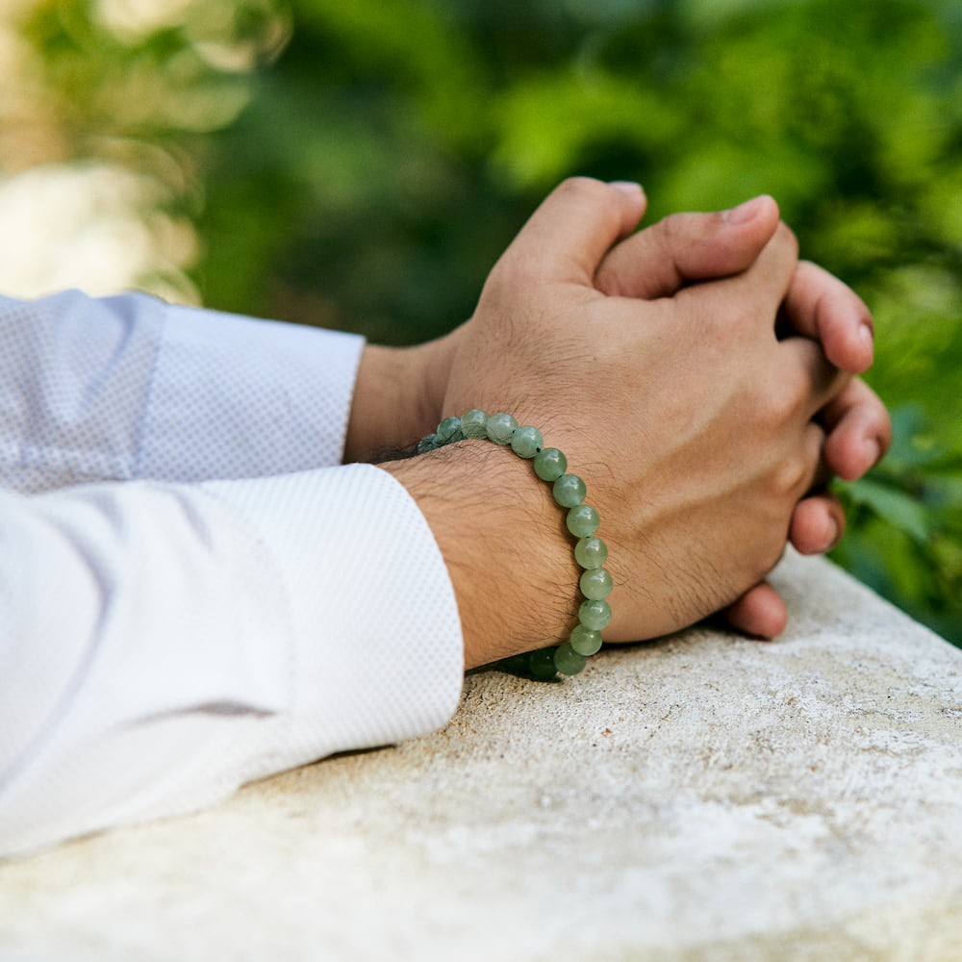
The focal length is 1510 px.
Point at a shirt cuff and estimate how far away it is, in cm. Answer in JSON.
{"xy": [357, 609], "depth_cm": 40.0}
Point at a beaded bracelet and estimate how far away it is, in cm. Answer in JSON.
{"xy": [575, 524], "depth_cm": 45.1}
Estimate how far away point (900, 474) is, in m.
0.634
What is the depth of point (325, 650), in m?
0.395
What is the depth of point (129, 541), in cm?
38.5
